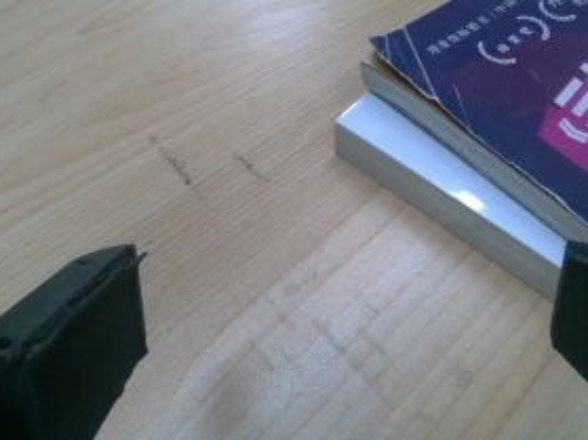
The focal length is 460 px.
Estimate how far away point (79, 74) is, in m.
0.200
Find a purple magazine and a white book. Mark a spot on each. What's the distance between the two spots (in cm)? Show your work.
Purple magazine: pixel (582, 72), depth ≈ 14.8 cm
White book: pixel (384, 146), depth ≈ 14.9 cm
Gap in the image plane ≈ 6.9 cm
Depth gap = 14.9 - 14.8 = 0.1 cm
Straight-line distance = √(gap in the image plane² + depth gap²) = √(6.9² + 0.1²) = 6.9 cm
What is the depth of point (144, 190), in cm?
16.8
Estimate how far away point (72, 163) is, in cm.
17.6
